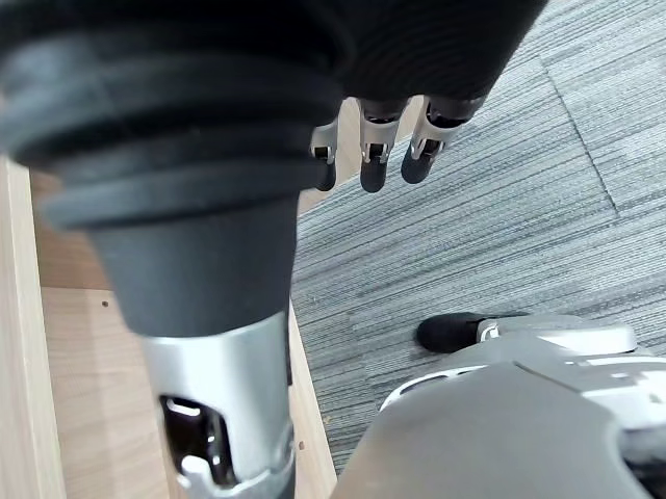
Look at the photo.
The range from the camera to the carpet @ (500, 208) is 0.541 m.
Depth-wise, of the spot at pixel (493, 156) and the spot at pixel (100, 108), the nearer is the spot at pixel (100, 108).
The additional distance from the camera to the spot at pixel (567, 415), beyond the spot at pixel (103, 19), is 0.047 m.
